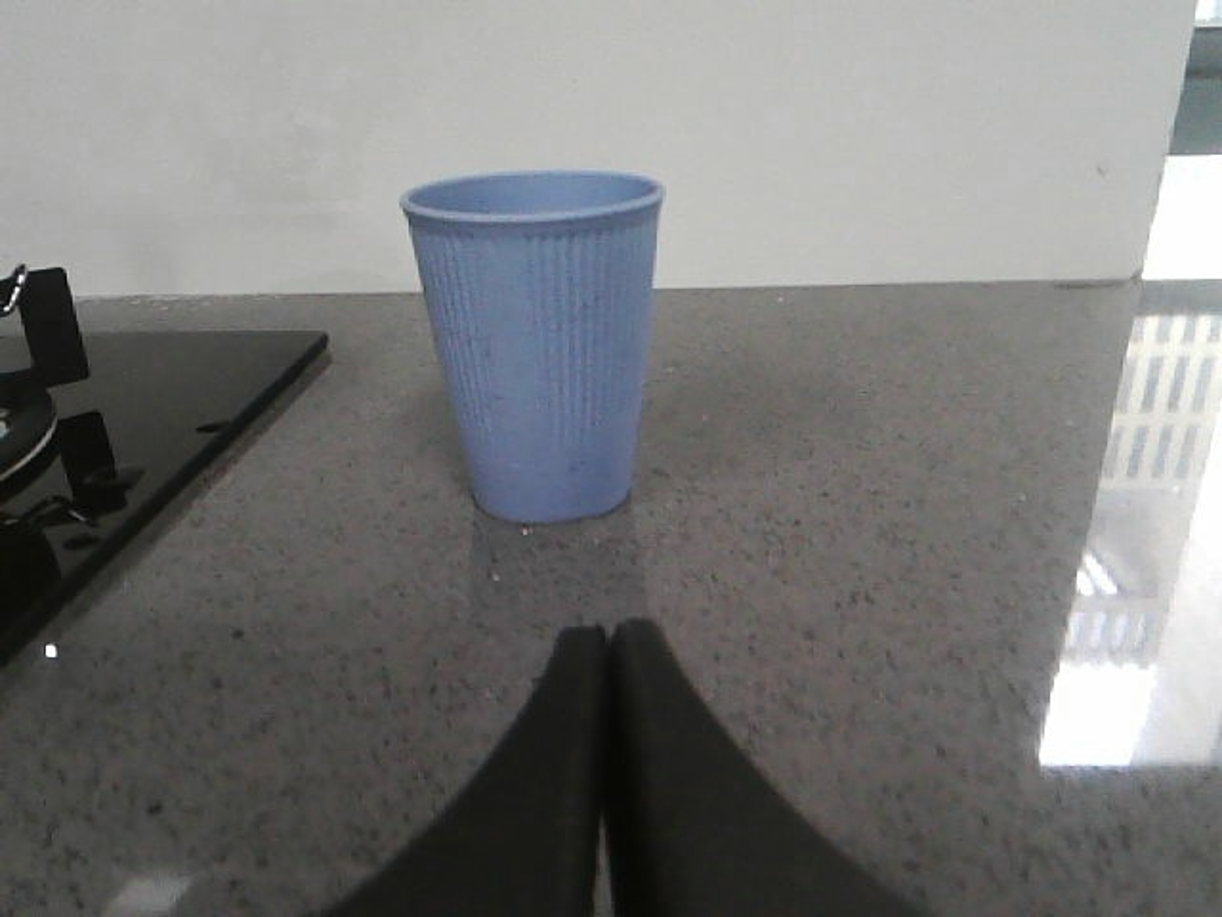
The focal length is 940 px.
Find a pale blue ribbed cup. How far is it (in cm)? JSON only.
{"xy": [537, 344], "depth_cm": 27.0}
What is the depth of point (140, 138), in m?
0.547
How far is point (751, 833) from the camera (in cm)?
7.0
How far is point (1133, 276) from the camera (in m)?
0.577
